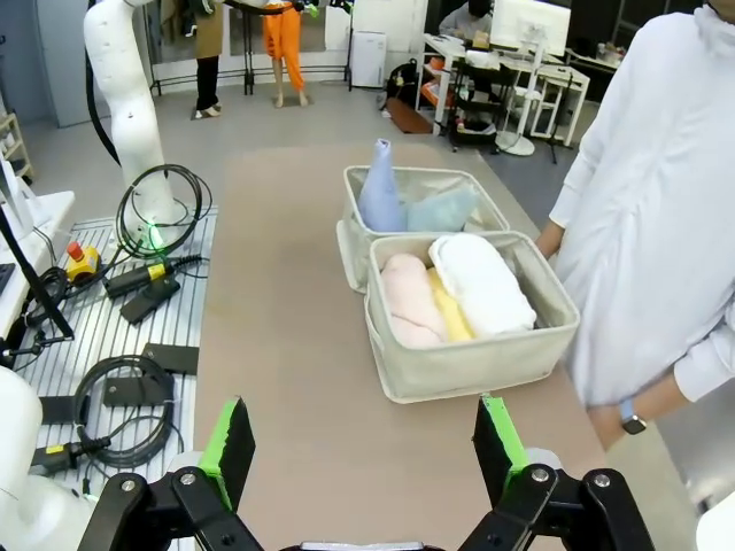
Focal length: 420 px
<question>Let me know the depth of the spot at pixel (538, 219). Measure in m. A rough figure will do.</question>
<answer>2.54 meters.</answer>
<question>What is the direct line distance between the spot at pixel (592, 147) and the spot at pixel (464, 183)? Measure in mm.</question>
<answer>285 millimeters.</answer>
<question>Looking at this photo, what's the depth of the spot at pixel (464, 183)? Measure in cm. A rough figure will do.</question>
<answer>86 centimeters.</answer>
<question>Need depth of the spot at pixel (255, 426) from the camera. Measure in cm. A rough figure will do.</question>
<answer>54 centimeters.</answer>
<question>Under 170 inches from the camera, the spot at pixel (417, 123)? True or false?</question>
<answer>True.</answer>
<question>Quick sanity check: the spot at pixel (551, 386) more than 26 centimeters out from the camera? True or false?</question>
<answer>True.</answer>
